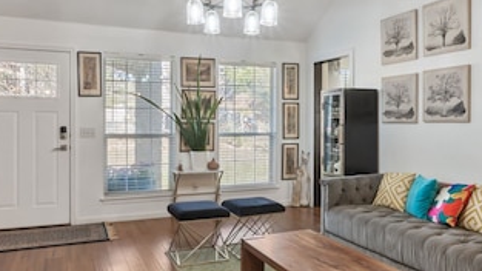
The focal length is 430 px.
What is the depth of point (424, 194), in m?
3.78
